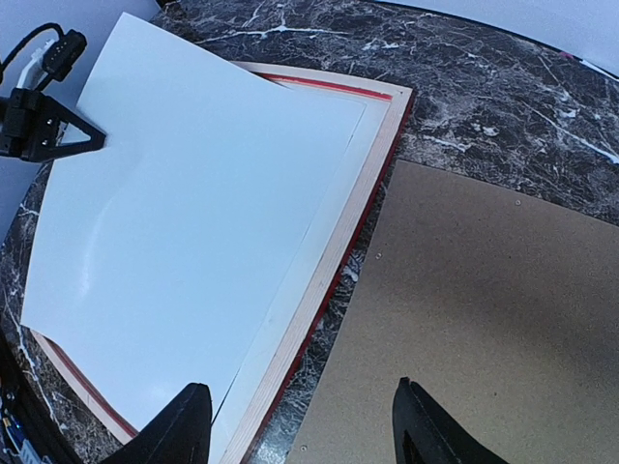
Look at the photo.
How far into the scene is point (458, 107), counting from the camera? In metres, please. Return JSON.

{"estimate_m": 0.290}

Estimate depth: point (192, 437). In metres, please. Return JSON.

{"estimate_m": 0.076}

I'm wondering how far point (33, 70) is from point (168, 15). In metres, please. Return JSON.

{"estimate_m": 0.392}

How far from the camera would you say point (168, 15) is? In metres, please. Return JSON.

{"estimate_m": 0.521}

